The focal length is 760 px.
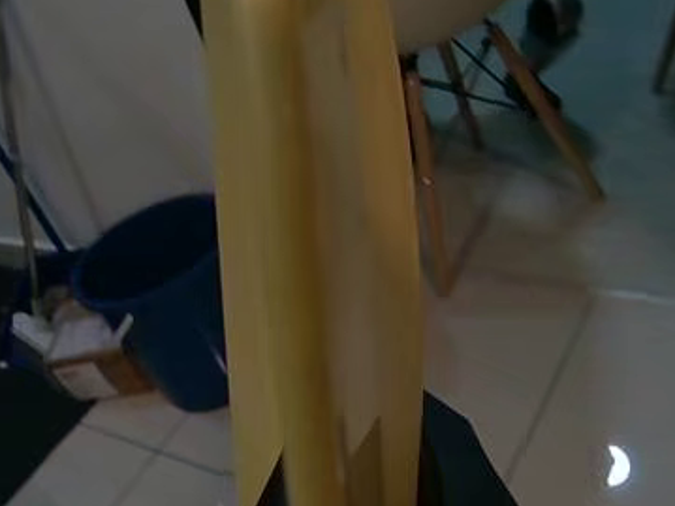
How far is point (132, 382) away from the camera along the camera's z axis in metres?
1.280

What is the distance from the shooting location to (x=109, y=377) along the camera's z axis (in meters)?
1.275

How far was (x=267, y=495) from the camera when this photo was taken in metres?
0.072

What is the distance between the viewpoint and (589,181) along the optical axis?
4.387 ft

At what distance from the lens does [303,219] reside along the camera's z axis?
0.210 feet

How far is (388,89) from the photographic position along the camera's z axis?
90mm

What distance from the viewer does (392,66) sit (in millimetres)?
93

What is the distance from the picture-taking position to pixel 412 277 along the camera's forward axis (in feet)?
0.285

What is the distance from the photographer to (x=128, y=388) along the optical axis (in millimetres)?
1291
